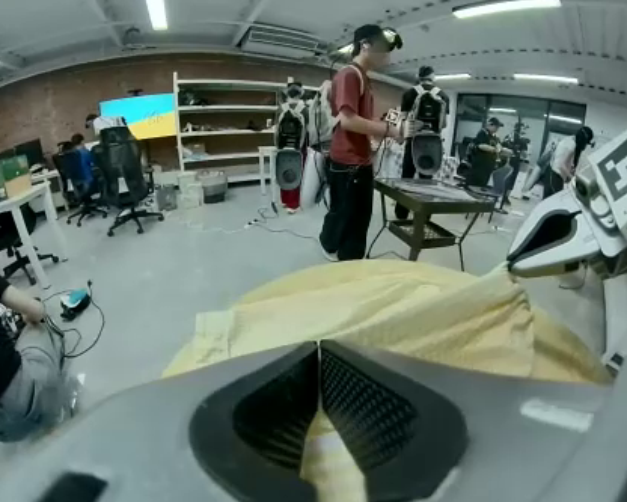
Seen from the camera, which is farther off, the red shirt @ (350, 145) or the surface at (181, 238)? Looks like the surface at (181, 238).
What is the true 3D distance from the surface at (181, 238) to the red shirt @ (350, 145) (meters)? roughly 1.871 meters
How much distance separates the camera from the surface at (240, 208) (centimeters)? Estimated at 296.0 centimeters.
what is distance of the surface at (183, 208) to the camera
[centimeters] It's 291.1 centimeters away.
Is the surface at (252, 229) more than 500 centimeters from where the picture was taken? no
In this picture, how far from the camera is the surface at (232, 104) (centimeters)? 358.9 centimeters.
